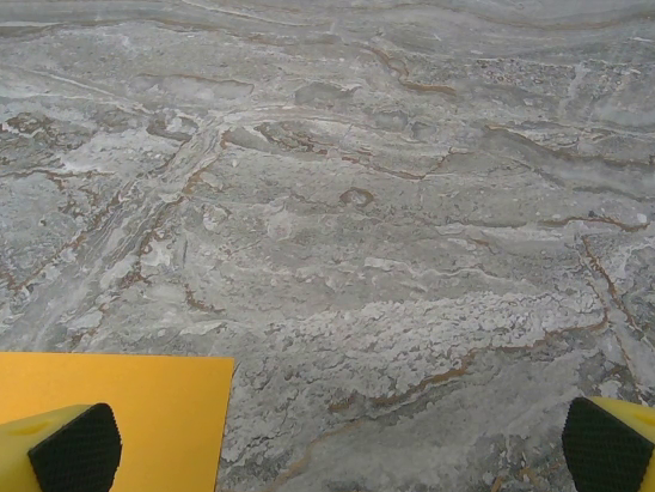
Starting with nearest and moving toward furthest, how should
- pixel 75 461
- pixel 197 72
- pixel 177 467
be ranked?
pixel 75 461
pixel 177 467
pixel 197 72

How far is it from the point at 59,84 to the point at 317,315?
8.19 inches

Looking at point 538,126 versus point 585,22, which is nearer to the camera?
point 538,126

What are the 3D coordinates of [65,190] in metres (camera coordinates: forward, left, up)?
(0.213, 0.119, 0.025)

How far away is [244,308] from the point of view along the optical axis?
176 mm

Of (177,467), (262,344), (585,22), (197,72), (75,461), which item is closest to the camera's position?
(75,461)

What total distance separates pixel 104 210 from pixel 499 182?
178 mm

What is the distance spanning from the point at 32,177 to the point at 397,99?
0.18 m

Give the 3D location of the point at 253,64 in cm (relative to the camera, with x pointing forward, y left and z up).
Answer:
(27.3, 4.3, 10.6)

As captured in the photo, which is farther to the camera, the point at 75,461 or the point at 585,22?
the point at 585,22

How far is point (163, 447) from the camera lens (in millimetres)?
146

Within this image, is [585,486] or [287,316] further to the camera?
[287,316]

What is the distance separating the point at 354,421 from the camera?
0.15m

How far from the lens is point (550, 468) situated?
0.461ft

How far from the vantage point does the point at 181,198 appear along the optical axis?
21.0cm

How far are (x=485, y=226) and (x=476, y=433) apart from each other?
87mm

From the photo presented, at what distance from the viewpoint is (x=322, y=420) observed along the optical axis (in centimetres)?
15.1

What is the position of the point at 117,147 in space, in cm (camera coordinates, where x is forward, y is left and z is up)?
(23.1, 10.3, 4.8)

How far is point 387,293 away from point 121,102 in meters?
0.18

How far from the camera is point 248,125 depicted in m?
0.24

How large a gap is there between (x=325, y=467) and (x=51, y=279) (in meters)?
0.13

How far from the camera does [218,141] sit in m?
0.23

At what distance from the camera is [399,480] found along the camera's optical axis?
0.457ft
